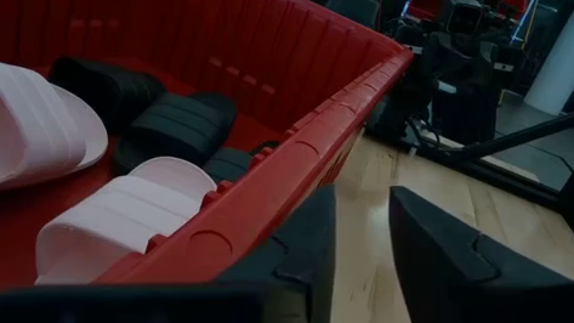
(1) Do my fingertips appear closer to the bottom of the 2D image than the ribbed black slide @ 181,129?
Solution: Yes.
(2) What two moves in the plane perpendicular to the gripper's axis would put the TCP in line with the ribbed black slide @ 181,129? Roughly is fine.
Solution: The gripper should go 16 cm left and 7 cm down.
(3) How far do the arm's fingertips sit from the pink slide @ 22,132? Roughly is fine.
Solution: Around 28 cm, I'd say.
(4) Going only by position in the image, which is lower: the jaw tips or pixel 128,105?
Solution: The jaw tips are lower in the image.
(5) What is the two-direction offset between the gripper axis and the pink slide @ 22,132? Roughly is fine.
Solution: Aligning the claw with the pink slide @ 22,132 in the gripper's own frame takes 23 cm left and 4 cm down.
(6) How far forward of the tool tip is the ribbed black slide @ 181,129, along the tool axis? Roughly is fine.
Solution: Around 27 cm forward.
